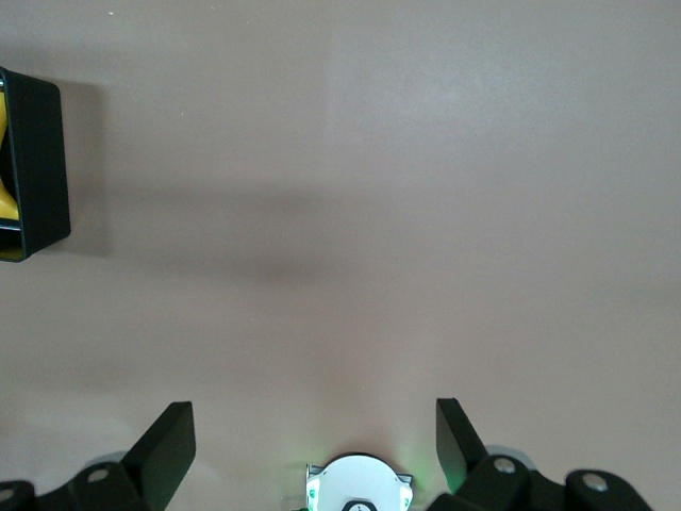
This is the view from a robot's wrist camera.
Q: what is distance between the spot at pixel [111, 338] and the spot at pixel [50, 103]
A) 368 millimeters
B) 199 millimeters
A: A) 368 millimeters
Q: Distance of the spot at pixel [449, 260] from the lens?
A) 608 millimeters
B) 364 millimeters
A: A) 608 millimeters
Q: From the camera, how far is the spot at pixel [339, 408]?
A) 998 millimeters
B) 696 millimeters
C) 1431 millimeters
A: B) 696 millimeters
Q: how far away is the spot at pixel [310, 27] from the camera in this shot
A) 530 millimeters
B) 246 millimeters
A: A) 530 millimeters
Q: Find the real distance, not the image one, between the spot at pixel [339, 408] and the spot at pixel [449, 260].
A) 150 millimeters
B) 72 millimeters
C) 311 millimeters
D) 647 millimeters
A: C) 311 millimeters
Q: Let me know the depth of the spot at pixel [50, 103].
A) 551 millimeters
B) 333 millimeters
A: A) 551 millimeters
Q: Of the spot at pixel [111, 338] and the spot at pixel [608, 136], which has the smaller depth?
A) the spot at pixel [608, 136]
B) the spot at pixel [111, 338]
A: A) the spot at pixel [608, 136]
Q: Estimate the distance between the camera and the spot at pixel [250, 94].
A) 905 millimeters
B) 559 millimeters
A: B) 559 millimeters
